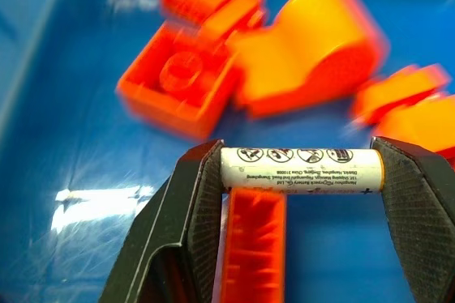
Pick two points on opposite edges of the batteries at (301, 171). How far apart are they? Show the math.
Actual size: about 1.3 cm
Edges: (301, 193), (302, 149)
Size in pixels = sqrt((302 - 301)^2 + (193 - 149)^2) = 44 px
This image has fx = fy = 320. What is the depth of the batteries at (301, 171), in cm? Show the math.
Distance = focal length * actual size / size in pixels = 320 * 1.3 / 44 = 9.5 cm
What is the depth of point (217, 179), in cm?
9.4
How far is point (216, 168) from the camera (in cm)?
9.4
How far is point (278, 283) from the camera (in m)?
0.090
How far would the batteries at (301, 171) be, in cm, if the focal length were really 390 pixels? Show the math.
Distance = focal length * actual size / size in pixels = 390 * 1.3 / 44 = 11.5 cm
